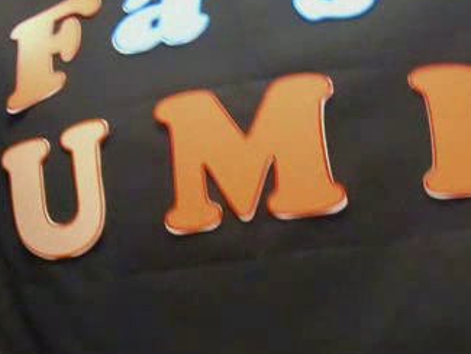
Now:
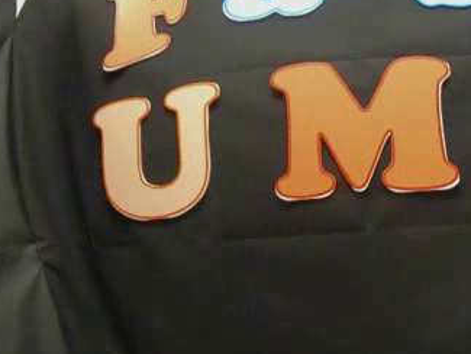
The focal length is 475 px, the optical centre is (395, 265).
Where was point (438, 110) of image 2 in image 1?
[321, 130]
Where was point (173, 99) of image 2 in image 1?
[67, 138]
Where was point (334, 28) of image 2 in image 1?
[219, 52]
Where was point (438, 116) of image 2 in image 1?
[322, 136]
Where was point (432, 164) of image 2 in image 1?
[317, 186]
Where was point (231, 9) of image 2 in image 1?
[120, 41]
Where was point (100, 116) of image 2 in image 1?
[7, 158]
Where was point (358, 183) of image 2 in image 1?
[244, 211]
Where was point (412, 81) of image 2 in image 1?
[293, 102]
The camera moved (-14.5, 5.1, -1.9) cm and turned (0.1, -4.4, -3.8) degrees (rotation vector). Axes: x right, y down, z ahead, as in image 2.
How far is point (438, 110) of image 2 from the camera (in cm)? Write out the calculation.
Same point in image 1: (321, 130)
Lens distortion: too large to triangulate
Depth by eye ≈ 93.9 cm
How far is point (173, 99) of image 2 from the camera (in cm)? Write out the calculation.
Same point in image 1: (67, 138)
Lens distortion: too large to triangulate
Depth by eye ≈ 92.8 cm
